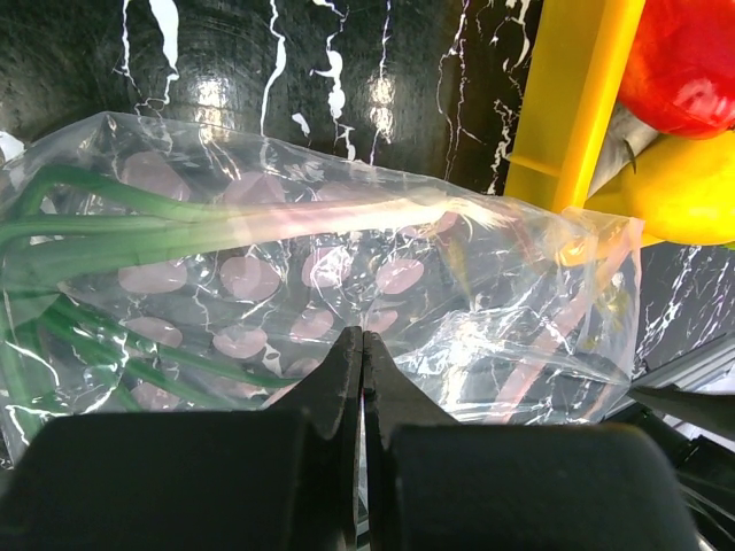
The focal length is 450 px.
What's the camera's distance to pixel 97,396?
196 millimeters
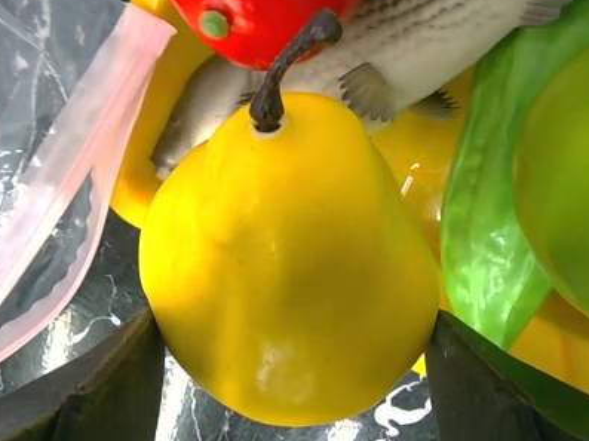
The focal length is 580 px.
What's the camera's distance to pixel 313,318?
116 millimeters
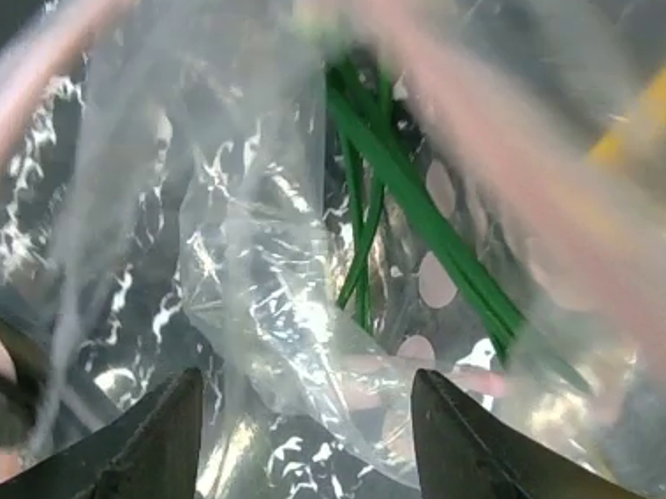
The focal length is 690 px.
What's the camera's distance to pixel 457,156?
308 millimeters
